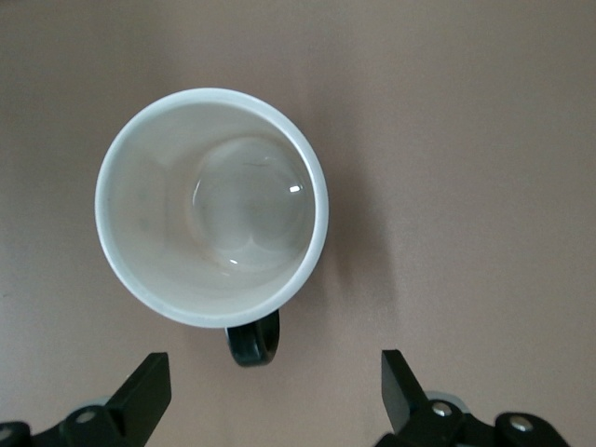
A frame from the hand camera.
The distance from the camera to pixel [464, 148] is 8.4 inches.
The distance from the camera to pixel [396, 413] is 4.9 inches.
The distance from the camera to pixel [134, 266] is 6.0 inches.
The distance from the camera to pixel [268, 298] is 5.7 inches.
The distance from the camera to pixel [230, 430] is 9.3 inches.
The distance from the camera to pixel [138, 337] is 9.3 inches.
